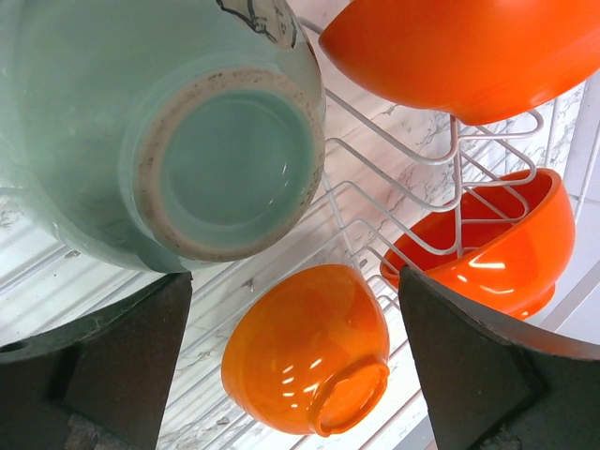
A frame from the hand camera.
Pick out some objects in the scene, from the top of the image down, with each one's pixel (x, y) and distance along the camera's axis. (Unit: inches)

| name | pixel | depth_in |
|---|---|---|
| orange bowl | [476, 62] | 4.1 |
| light green ceramic bowl | [157, 135] | 3.1 |
| white wire dish rack | [362, 204] | 10.3 |
| orange bowl | [513, 270] | 6.9 |
| orange bowl | [310, 356] | 7.7 |

